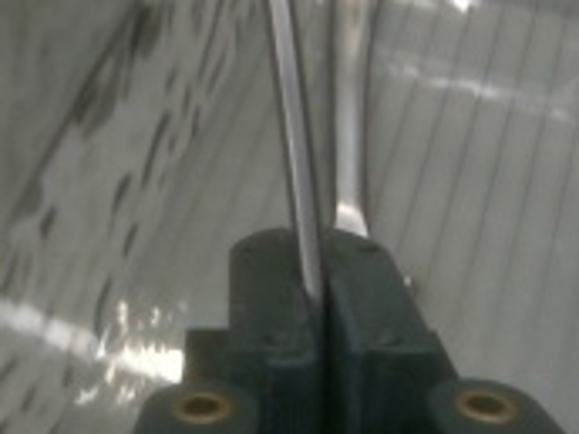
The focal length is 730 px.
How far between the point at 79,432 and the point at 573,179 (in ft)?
0.53

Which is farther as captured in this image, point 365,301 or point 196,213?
point 196,213

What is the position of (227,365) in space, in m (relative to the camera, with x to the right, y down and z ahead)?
(-0.007, 0.015, 0.076)

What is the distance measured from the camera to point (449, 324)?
0.21m

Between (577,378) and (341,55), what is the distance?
123mm

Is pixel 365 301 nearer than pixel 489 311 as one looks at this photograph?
Yes

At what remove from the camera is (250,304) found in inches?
3.27

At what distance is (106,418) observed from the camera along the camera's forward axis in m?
0.19

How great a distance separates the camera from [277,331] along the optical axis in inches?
3.10

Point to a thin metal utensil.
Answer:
(277, 38)

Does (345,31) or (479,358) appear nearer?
(479,358)

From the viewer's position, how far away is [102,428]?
0.625ft

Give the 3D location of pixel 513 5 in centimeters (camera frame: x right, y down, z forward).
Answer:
(7.6, -7.3, 25.9)

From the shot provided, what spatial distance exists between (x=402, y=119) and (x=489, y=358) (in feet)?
0.26

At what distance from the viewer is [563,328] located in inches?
8.15

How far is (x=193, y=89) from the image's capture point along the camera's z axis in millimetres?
240

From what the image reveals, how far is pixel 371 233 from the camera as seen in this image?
0.22 m
